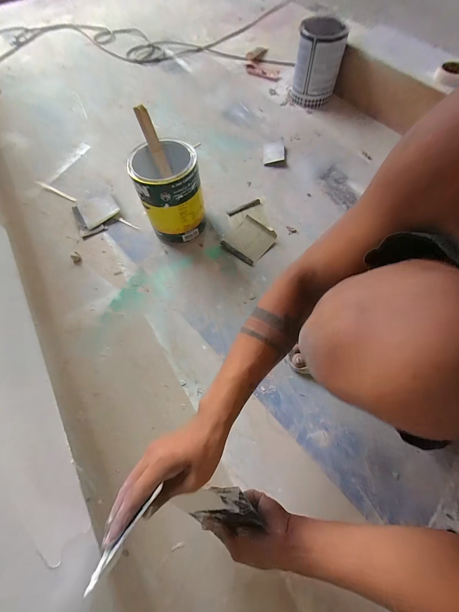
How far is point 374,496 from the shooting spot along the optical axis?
1.556 feet

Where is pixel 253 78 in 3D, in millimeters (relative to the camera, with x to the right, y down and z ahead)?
(105, -981, 1111)

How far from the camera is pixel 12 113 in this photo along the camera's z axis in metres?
1.05

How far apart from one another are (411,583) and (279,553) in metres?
0.16

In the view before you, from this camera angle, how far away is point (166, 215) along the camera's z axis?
2.120 feet

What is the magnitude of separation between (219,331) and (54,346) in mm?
397

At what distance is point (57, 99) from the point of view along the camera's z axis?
1.06 meters

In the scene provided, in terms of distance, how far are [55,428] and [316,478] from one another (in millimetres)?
464

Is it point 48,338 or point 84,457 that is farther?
point 48,338

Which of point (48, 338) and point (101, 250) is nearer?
point (48, 338)

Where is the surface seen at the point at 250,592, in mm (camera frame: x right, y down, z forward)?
(36, 488, 439)

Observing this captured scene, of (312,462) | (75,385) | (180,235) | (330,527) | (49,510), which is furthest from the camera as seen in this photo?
(180,235)

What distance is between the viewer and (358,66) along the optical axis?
91.4 cm

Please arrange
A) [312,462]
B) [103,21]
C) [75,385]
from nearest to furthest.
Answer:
[312,462] < [75,385] < [103,21]

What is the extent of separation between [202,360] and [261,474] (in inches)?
10.06

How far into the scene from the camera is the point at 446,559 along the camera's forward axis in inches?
11.24

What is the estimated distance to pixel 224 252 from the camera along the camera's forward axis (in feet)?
2.36

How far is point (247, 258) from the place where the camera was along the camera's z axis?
714 mm

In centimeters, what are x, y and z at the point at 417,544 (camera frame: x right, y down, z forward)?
(22.4, 28.6, 30.8)

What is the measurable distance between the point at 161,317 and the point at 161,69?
1.18 m

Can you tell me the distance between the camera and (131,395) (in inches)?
22.48

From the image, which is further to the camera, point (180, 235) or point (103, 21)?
point (103, 21)

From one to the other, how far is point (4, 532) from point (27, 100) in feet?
5.11
